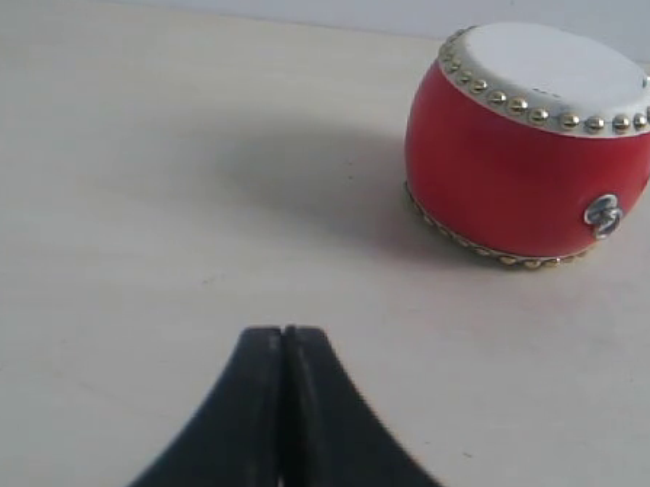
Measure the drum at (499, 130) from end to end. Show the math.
Actual size: about 12.9 cm
Edges: (417, 94), (640, 193)
Apparent size = sqrt((640 - 417)^2 + (193 - 94)^2) = 244 px
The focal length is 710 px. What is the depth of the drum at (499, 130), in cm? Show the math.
Distance from the camera = focal length * actual size / apparent size = 710 * 12.9 / 244 = 37.5 cm
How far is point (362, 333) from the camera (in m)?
0.358
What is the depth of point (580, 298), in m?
0.397
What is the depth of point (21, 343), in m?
0.329
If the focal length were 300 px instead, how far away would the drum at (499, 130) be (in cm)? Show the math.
Distance from the camera = focal length * actual size / apparent size = 300 * 12.9 / 244 = 15.9 cm
